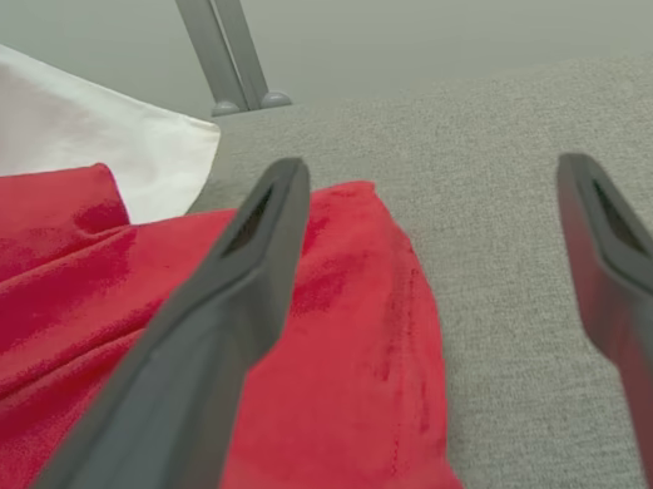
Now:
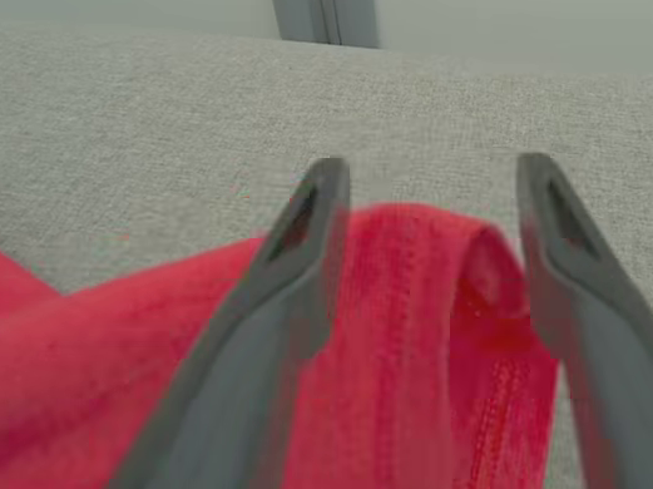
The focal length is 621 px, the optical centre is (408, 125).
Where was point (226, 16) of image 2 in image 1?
hidden
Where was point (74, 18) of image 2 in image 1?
hidden
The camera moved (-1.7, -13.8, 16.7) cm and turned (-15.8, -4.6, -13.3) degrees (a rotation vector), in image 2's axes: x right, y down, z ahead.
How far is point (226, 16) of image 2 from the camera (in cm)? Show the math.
Match in image 1: hidden, so can't triangulate
Depth by eye: about 67.1 cm
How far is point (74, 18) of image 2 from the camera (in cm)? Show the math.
Match in image 1: hidden, so can't triangulate
Depth by eye: about 69.9 cm
